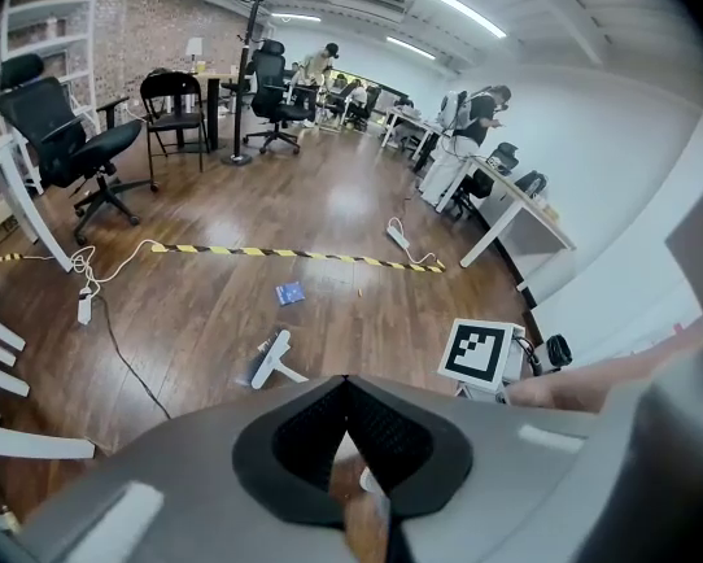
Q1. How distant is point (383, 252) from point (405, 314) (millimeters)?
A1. 473

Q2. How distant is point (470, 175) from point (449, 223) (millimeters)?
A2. 1204

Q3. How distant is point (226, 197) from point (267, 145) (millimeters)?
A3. 1268

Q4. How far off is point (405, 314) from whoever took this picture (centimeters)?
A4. 105.4

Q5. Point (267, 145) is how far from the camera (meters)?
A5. 1.901

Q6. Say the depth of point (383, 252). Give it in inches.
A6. 52.0

